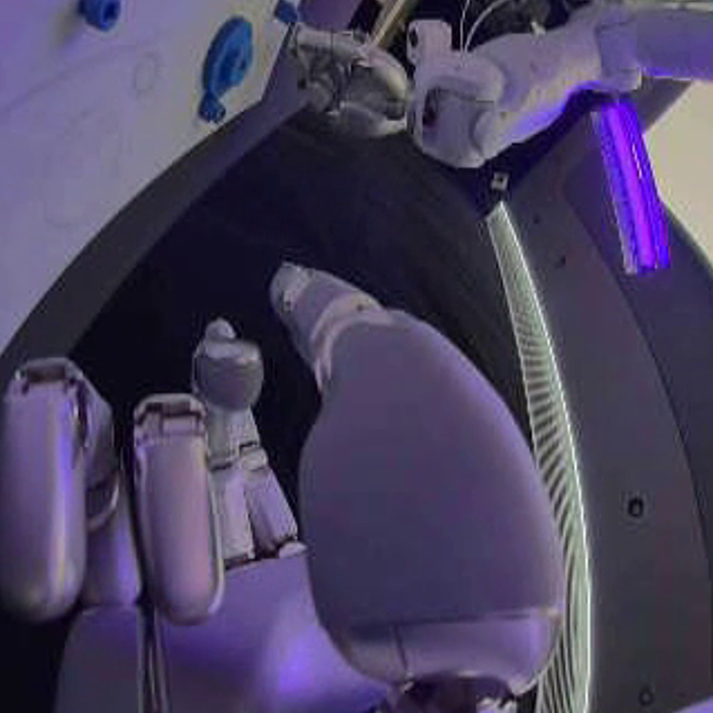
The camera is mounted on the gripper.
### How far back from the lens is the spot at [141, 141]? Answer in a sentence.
The range from the camera to the spot at [141, 141] is 15.9 cm.

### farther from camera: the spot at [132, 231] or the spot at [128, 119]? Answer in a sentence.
Of the spot at [132, 231] and the spot at [128, 119], the more distant from the viewpoint is the spot at [132, 231].

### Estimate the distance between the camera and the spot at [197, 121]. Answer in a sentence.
The spot at [197, 121] lies at roughly 22.4 cm from the camera.

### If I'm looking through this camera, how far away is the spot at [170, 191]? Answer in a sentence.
The spot at [170, 191] appears at a camera distance of 26.2 cm.

